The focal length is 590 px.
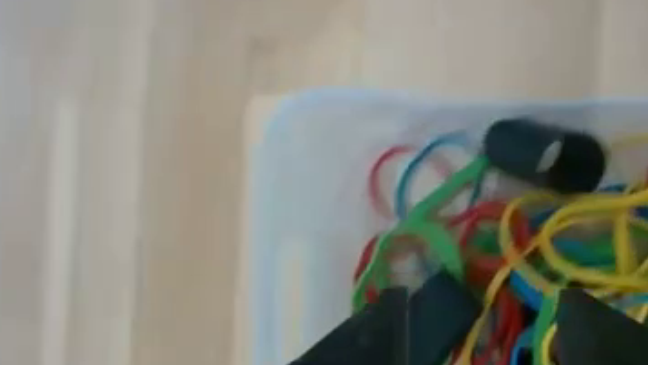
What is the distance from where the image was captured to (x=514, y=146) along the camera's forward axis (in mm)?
199

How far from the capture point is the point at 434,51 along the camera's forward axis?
230 mm

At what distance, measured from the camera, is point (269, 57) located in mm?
252

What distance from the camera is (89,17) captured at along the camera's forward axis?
0.280 meters

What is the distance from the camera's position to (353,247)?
0.236 m

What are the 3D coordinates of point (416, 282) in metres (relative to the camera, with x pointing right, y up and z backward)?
(0.036, -0.039, -0.223)

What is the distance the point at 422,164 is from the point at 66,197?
0.161m

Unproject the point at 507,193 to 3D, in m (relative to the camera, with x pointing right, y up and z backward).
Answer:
(0.069, -0.004, -0.214)

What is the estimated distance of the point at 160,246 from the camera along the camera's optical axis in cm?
26.4

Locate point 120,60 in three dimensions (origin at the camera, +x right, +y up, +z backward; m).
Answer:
(-0.087, 0.052, -0.274)

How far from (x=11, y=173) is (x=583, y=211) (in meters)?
0.249

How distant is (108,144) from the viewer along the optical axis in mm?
274

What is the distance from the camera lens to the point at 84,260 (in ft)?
0.906

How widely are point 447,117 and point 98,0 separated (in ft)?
0.535

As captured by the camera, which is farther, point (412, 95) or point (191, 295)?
point (191, 295)

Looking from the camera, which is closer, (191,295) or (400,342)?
(400,342)

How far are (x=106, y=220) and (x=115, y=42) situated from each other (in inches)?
3.06

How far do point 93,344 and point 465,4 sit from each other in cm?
21.5

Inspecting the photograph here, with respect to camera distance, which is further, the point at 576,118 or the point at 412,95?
the point at 412,95

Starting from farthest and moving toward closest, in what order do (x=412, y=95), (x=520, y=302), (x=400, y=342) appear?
(x=412, y=95) > (x=520, y=302) > (x=400, y=342)

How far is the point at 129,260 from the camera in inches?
10.59

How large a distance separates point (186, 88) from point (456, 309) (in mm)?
149

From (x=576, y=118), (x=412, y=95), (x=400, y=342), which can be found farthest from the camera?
(x=412, y=95)
